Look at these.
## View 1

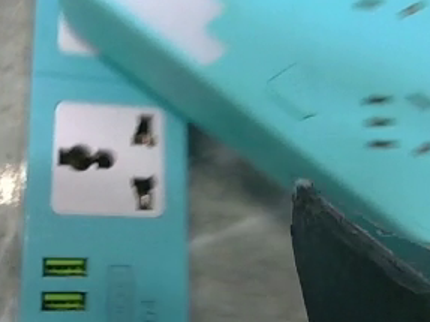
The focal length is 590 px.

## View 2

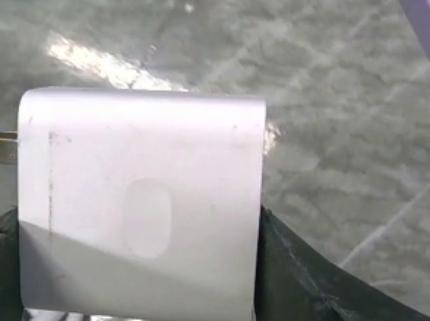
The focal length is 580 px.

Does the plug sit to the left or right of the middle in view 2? left
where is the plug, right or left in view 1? left
